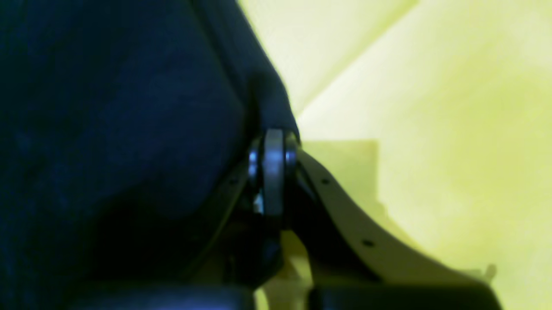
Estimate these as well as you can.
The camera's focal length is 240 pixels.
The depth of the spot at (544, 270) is 11.7 cm.
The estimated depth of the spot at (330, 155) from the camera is 12.5 cm.
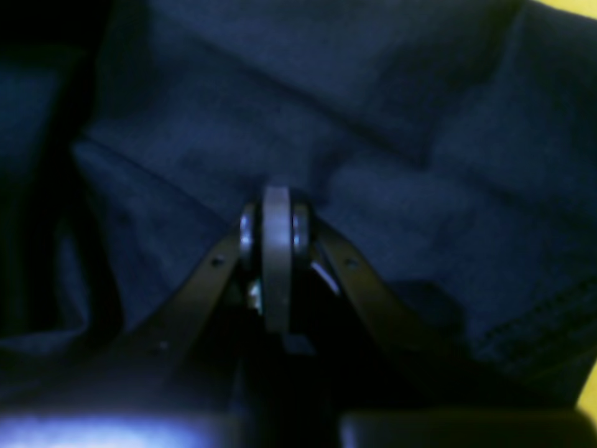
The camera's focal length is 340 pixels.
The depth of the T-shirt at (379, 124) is 12.2 cm.
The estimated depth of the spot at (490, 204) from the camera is 11.7 cm.
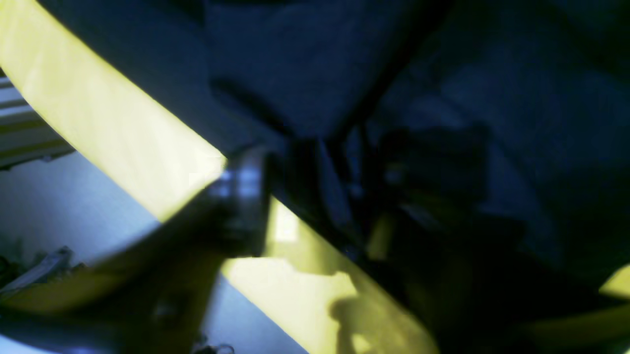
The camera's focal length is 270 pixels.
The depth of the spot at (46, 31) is 17.0 cm.
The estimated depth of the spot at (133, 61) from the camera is 14.5 cm.
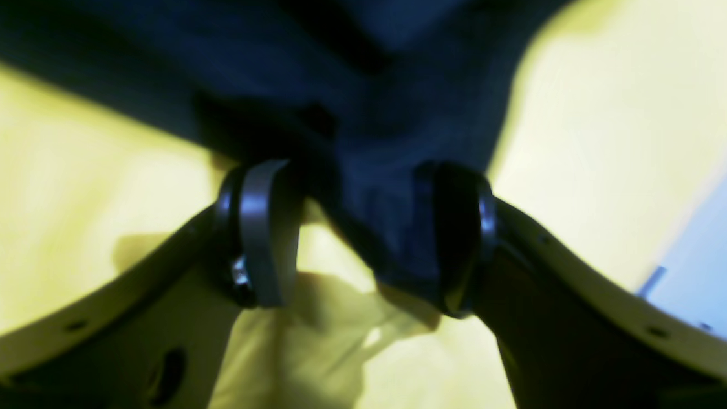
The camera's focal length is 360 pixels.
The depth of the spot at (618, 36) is 16.4 cm.
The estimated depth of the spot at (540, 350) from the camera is 7.1 cm.
